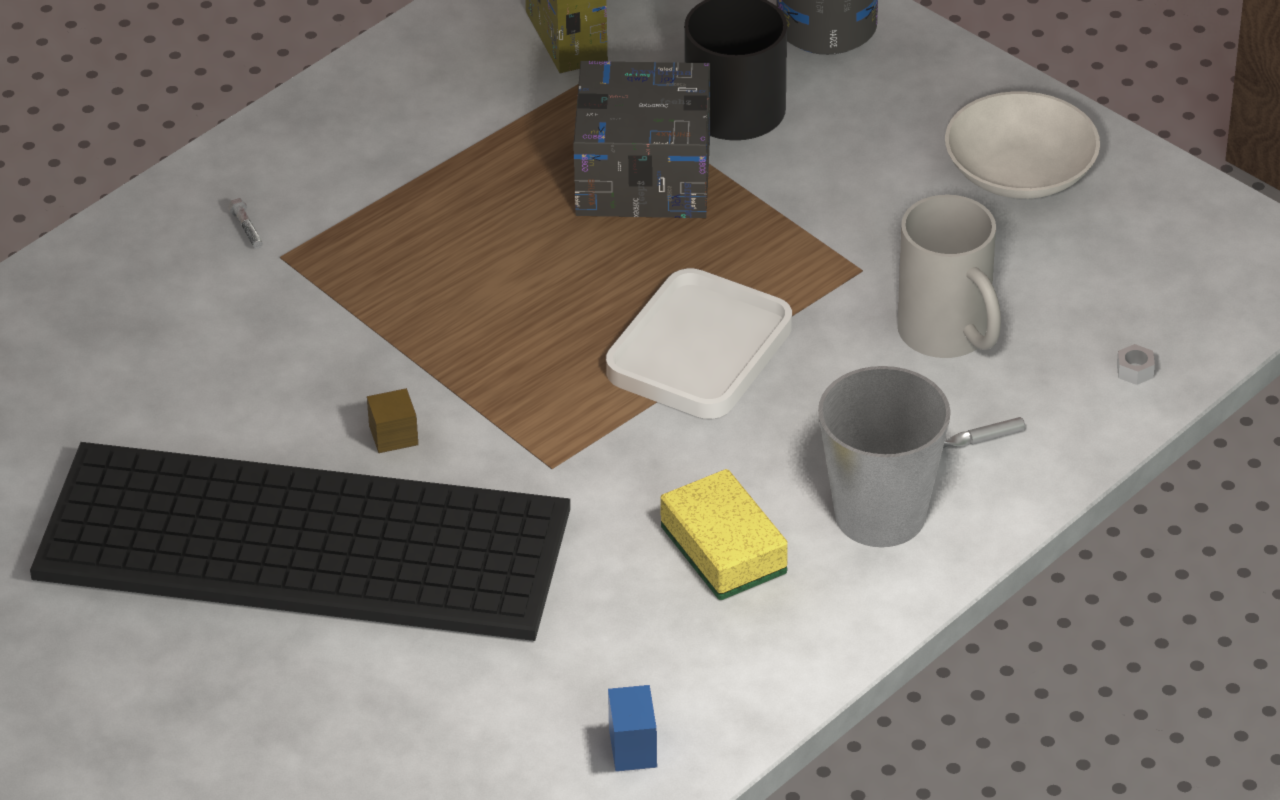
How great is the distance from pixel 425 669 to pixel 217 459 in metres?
0.248

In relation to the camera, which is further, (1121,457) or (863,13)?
(863,13)

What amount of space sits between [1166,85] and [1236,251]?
1.385 metres

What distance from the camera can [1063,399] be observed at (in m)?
2.997

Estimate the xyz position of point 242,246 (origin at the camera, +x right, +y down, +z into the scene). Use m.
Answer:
(-0.302, -0.117, 3.131)

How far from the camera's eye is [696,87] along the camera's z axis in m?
3.144

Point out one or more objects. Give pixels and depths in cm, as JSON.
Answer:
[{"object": "mug", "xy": [740, 64], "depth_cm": 316.2}, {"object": "box", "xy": [642, 139], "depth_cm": 310.0}]

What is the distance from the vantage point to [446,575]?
112.33 inches

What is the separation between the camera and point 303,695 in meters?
2.797

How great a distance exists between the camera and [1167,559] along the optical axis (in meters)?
3.954

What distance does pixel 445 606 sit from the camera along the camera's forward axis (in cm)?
283.6

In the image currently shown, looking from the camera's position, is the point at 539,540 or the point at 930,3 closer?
the point at 539,540

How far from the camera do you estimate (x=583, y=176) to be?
10.240 ft

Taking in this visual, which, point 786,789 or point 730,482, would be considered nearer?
point 730,482

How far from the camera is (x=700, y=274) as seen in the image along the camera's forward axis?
307.7 centimetres

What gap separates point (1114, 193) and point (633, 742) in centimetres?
68.9

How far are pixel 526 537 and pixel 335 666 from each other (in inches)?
6.58

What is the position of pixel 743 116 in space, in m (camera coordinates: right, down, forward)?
(0.080, -0.220, 3.198)
